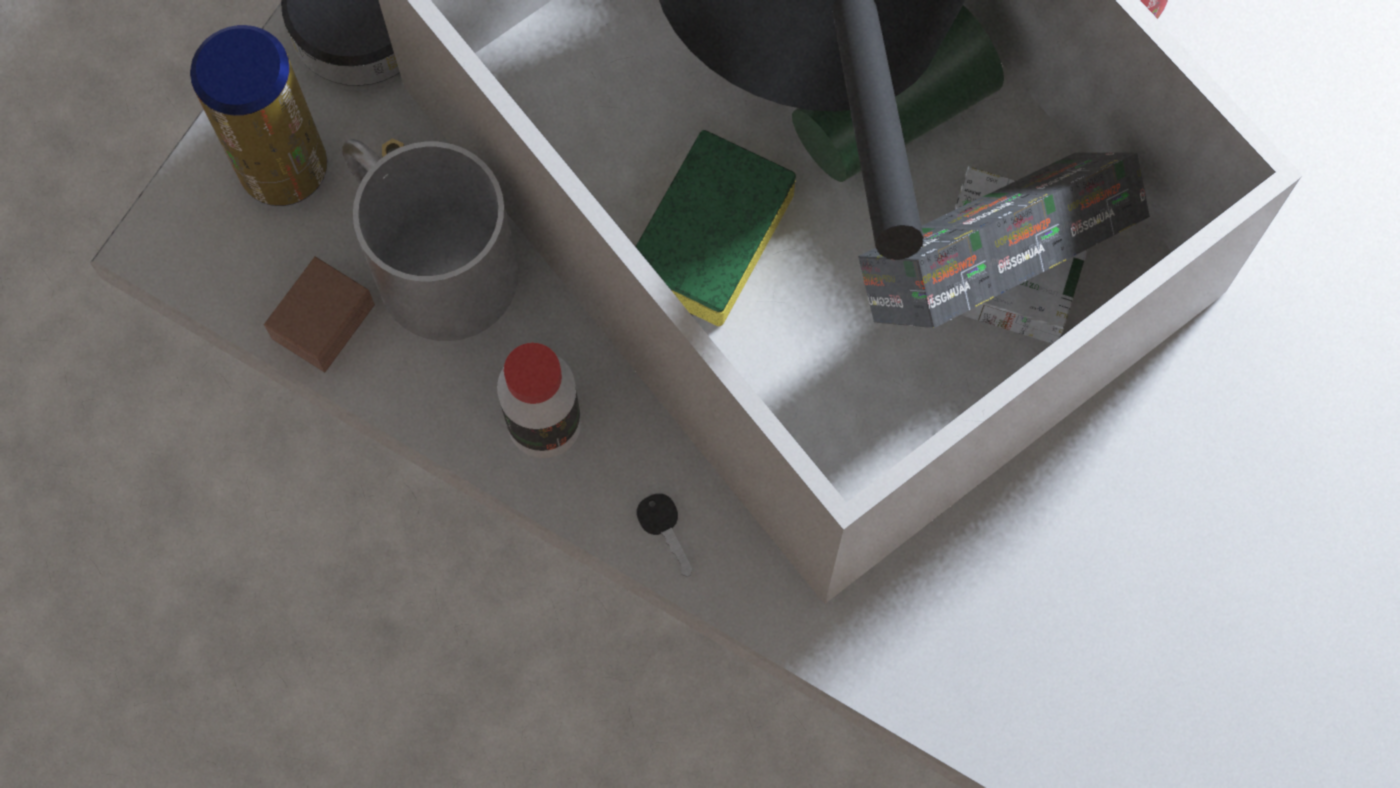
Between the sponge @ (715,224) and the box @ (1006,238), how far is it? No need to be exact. 0.2m
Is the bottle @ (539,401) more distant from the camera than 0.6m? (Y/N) Y
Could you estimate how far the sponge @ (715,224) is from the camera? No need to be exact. The depth is 1.3m.
